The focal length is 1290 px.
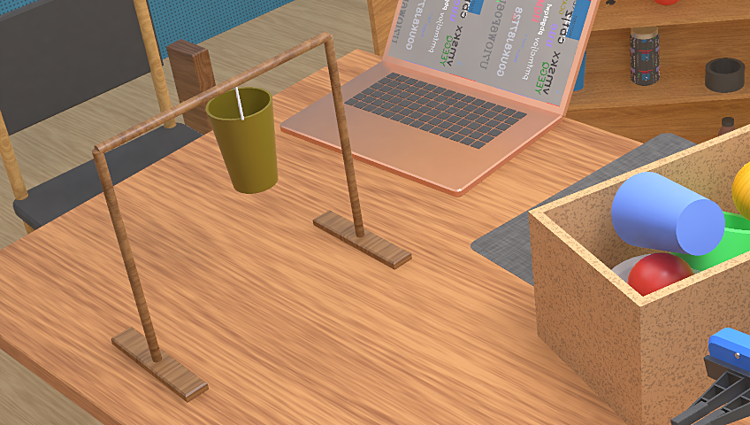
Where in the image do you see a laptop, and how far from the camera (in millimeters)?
(458,88), 1942 millimeters

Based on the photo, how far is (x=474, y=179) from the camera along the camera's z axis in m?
1.73

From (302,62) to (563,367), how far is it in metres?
2.87

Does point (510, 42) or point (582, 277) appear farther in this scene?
point (510, 42)

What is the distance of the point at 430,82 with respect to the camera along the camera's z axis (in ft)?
6.46

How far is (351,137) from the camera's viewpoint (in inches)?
73.26

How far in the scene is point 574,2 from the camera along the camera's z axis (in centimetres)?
183.6

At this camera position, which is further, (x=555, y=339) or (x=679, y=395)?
(x=555, y=339)

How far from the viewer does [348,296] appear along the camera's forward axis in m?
1.56

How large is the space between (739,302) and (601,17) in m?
1.98

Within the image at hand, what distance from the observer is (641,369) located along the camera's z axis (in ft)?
4.10

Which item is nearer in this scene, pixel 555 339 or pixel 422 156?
pixel 555 339

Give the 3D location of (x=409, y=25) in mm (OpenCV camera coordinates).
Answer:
(54, -295, 2024)

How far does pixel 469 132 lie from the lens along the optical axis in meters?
1.83

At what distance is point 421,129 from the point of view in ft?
6.08

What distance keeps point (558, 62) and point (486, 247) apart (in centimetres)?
37.1

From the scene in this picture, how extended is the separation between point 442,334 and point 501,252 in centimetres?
16.8

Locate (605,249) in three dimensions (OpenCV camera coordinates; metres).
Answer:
(0.255, 0.041, 1.424)
